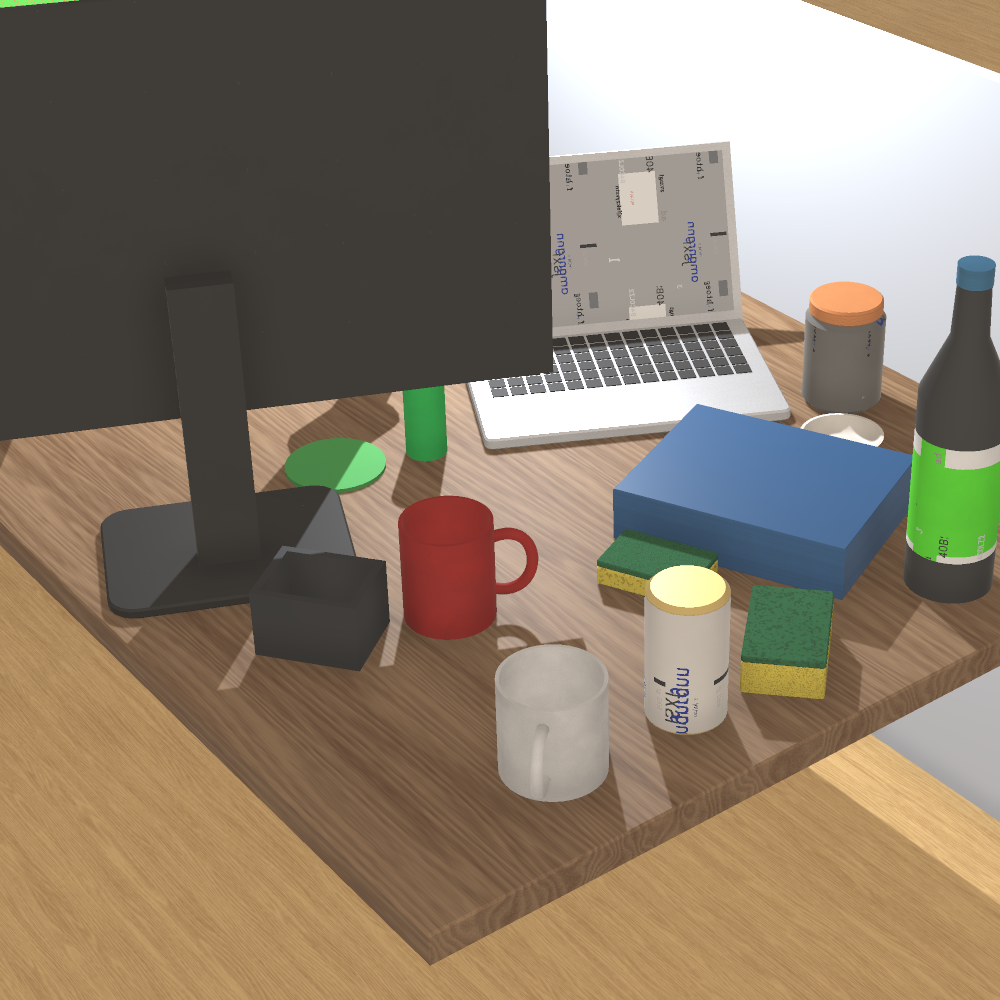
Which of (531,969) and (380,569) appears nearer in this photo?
(380,569)

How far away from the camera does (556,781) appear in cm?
166.3

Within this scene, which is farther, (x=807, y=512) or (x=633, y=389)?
(x=633, y=389)

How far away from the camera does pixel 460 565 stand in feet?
5.977

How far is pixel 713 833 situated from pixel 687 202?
0.789 metres

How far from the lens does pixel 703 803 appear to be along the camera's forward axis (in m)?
1.682

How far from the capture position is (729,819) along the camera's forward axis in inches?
104.86

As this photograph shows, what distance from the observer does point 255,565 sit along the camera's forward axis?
1.946m

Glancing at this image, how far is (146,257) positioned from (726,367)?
66.5 centimetres

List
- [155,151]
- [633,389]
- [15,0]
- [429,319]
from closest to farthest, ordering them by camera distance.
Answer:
[155,151]
[429,319]
[633,389]
[15,0]

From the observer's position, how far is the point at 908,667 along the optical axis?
71.12 inches

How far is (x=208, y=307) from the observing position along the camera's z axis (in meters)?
1.821

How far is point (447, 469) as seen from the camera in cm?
209.7

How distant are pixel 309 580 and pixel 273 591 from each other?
0.131ft

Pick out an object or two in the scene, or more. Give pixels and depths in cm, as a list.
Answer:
- bottle (957, 453): 180.6 cm
- monitor (261, 240): 182.9 cm

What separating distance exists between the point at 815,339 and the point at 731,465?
21.4 cm

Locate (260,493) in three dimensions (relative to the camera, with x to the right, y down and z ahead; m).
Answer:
(-0.222, -0.006, 2.050)

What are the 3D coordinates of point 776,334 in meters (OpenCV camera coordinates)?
(0.289, -0.173, 2.312)
